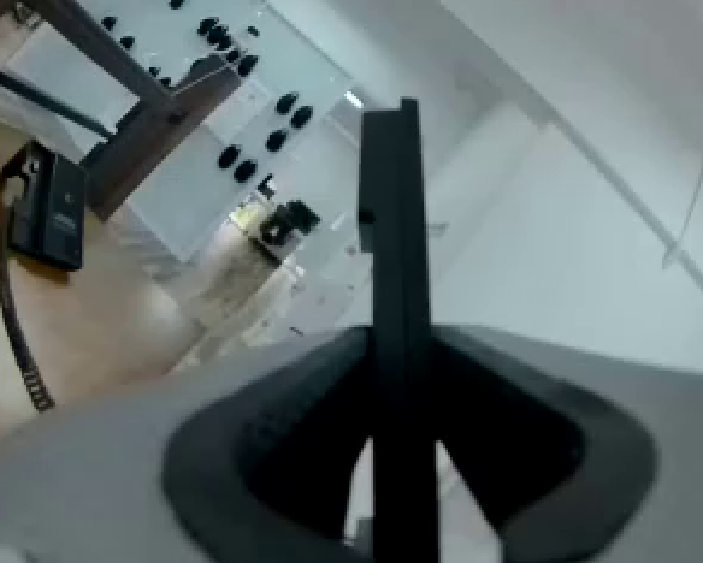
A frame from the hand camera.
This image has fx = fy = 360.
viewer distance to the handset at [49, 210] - 0.51m.
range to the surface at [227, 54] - 3.16m.
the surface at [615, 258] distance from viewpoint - 1.72m.
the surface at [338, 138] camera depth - 3.76m.
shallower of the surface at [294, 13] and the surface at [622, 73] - The surface at [622, 73].
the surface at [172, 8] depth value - 2.98m.
